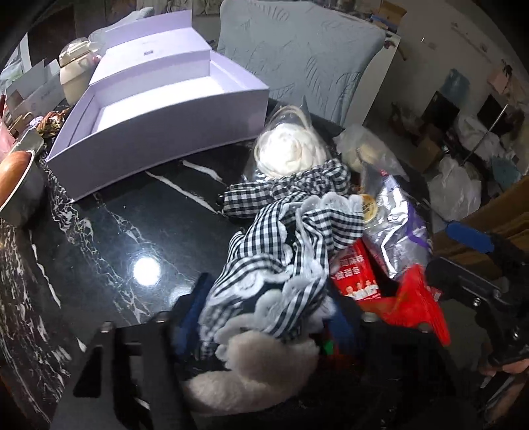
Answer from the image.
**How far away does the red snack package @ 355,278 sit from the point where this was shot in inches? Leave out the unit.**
5.0

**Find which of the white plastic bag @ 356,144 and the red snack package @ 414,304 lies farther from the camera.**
white plastic bag

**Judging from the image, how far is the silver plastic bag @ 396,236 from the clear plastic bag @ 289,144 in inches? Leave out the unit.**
4.6

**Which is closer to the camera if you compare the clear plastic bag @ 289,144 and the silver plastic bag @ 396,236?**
silver plastic bag

